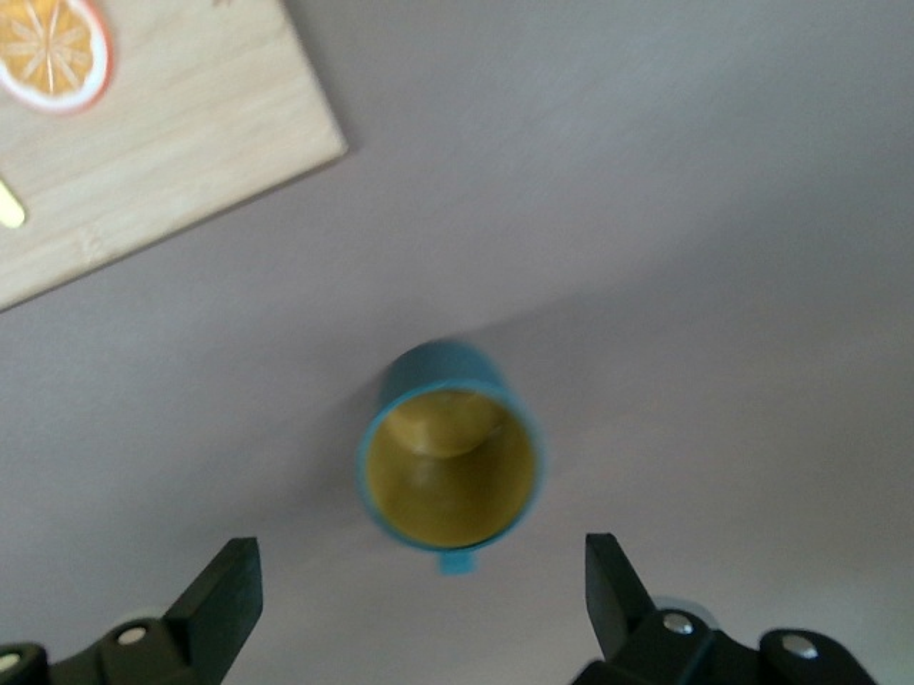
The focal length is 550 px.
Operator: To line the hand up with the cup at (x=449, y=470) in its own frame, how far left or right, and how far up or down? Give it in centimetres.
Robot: Right 0.6 centimetres and down 3.4 centimetres
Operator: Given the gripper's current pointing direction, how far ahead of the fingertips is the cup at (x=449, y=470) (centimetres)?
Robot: ~16.2 centimetres
